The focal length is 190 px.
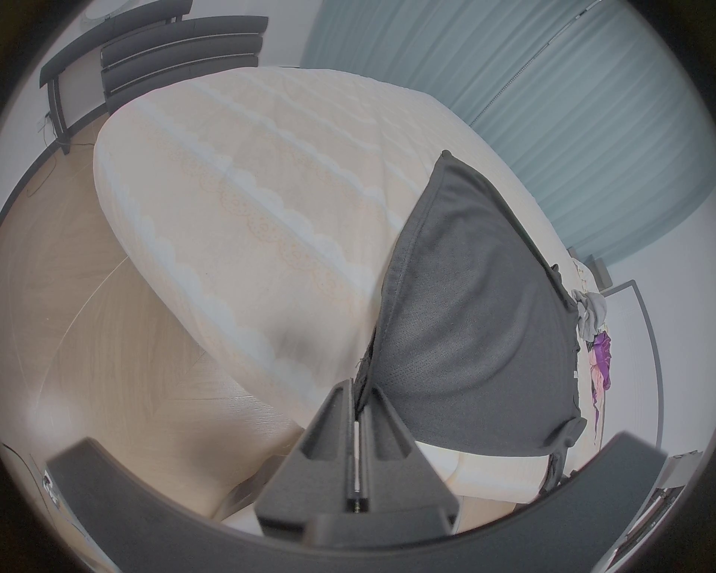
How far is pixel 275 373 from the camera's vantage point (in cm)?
10.0

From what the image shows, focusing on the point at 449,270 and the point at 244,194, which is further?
the point at 449,270

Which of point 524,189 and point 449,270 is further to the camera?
point 524,189

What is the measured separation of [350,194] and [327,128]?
11.7 centimetres

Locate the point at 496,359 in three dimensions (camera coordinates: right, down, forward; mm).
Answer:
(137, 72, 158)

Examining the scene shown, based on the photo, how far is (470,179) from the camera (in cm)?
27.4

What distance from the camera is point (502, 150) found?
98.9 centimetres

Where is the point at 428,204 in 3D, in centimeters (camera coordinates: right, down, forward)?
(7.8, -8.9, 19.5)

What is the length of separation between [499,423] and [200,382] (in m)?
0.585

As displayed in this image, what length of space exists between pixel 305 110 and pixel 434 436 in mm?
368

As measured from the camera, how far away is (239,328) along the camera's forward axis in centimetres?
9.8

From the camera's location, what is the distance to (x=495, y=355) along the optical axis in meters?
0.158

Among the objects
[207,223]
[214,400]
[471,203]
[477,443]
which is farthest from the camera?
[214,400]

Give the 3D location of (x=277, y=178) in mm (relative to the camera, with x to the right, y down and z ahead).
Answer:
(-63, -85, 134)

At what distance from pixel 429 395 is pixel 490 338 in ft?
0.307

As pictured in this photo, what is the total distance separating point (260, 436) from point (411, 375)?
1.630 ft

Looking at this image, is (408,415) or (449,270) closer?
(408,415)

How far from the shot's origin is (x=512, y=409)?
15.5 centimetres

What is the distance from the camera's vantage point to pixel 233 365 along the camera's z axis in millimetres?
104

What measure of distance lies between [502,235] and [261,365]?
0.353 meters

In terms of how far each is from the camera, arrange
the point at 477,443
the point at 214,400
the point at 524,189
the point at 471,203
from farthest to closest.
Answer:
the point at 524,189
the point at 214,400
the point at 471,203
the point at 477,443

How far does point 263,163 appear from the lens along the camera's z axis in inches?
5.24

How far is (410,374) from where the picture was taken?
121 mm
